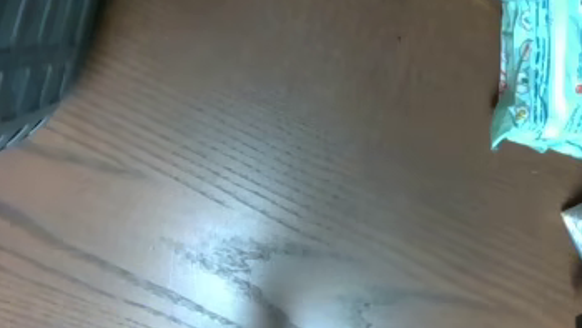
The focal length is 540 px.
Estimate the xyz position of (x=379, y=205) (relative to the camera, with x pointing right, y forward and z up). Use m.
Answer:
(0.059, 0.351, -0.027)

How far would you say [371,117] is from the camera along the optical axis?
0.34 m

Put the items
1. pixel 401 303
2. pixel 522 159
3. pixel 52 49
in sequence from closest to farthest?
pixel 52 49
pixel 522 159
pixel 401 303

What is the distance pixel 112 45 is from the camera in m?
0.35

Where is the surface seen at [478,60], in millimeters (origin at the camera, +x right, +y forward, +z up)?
(117, 326, 65)

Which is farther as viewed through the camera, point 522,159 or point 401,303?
point 401,303

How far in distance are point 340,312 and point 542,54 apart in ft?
0.70

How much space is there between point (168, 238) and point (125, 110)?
8.5 cm

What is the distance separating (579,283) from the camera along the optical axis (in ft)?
1.14

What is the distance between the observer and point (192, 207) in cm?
36.3

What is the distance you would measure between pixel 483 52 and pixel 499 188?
90mm

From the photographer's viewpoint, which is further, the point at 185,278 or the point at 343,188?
the point at 185,278

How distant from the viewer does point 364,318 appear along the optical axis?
14.46 inches

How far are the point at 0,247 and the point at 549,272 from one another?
1.191 feet

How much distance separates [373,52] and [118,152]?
0.559 ft

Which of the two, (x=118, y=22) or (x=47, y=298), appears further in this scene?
(x=47, y=298)

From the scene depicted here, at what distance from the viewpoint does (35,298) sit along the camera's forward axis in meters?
0.39

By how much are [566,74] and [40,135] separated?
12.54 inches

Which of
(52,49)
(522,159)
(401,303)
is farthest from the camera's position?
(401,303)

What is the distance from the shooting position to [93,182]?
0.37 meters

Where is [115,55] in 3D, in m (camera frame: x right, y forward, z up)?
(-0.103, 0.349, 0.065)

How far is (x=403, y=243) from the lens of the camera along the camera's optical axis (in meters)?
0.35

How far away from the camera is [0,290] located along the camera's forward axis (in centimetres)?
38.7
